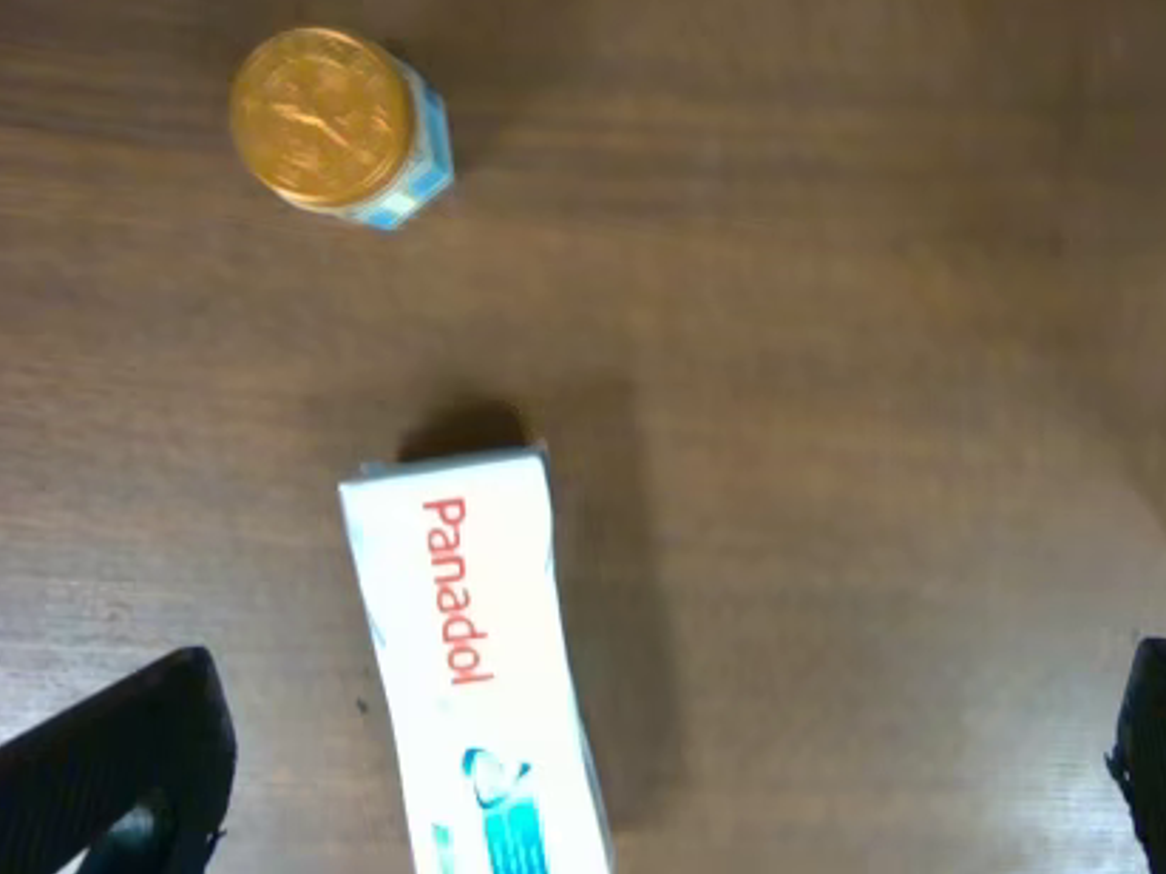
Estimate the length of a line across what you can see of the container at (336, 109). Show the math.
Physical span ~ 3.9 cm
Opposite edges: (303, 209), (382, 52)
Span in the image = sqrt((382 - 303)**2 + (209 - 52)**2) = 176 px
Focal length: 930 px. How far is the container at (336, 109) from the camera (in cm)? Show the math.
Depth = focal length * physical span / span in the image = 930 * 3.9 / 176 = 20.6 cm
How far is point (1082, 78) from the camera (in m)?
0.257
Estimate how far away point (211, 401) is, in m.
0.254
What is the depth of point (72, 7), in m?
0.246
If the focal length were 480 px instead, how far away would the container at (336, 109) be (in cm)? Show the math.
Depth = focal length * physical span / span in the image = 480 * 3.9 / 176 = 10.6 cm
